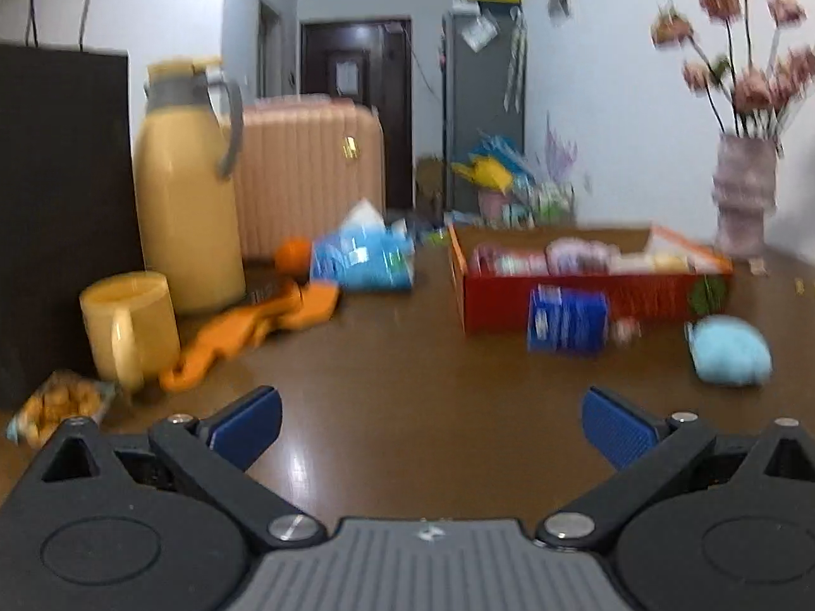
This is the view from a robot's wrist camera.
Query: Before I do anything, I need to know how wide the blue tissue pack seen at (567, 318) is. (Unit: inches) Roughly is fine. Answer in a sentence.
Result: Measured across, the blue tissue pack seen at (567, 318) comes to 3 inches.
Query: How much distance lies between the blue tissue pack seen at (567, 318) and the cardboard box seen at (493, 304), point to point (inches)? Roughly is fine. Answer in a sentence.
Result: The distance from the blue tissue pack seen at (567, 318) to the cardboard box seen at (493, 304) is 3 inches.
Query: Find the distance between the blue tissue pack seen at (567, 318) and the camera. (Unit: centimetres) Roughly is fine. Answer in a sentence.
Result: Seen from the camera, the blue tissue pack seen at (567, 318) lies at a depth of 44 centimetres.
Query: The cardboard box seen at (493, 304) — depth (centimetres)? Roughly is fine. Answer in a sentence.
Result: From the viewpoint of this photo, the cardboard box seen at (493, 304) is 48 centimetres away.
